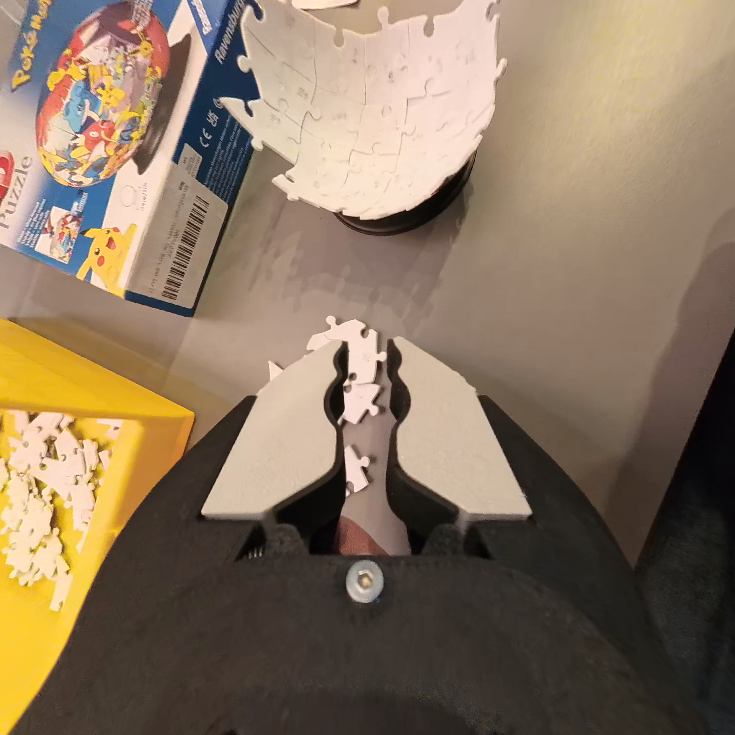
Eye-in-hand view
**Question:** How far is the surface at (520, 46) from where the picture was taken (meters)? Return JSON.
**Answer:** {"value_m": 0.162}

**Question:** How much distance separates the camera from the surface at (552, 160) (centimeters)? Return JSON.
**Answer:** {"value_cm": 15.3}

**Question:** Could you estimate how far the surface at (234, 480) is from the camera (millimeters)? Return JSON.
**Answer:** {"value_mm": 69}

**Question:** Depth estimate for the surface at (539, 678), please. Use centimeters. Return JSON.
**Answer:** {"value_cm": 4.0}

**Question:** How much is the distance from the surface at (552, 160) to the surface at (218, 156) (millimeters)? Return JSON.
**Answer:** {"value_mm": 193}

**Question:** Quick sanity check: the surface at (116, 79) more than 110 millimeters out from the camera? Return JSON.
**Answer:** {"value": true}

